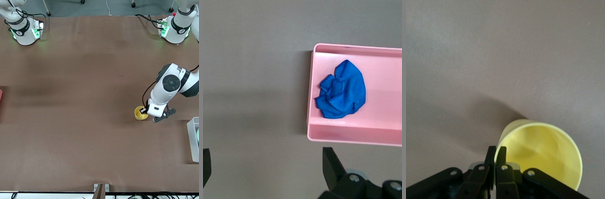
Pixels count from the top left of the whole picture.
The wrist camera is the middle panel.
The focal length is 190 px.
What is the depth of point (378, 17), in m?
0.540
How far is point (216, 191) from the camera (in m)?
0.610
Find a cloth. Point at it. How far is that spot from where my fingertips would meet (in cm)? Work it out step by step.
Where the fingertips would meet: pixel (266, 151), depth ≈ 16.4 cm
Cloth: pixel (342, 90), depth ≈ 52.6 cm
Ahead = object depth - fingertip depth = 52.6 - 16.4 = 36.2 cm
Right of the fingertips ≈ 18.5 cm
Down from the fingertips ≈ -3.7 cm
Total distance = sqrt(ahead^2 + right^2 + down^2) = sqrt(36.2^2 + 18.5^2 + (-3.7)^2) = 40.8 cm
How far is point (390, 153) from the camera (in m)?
0.578
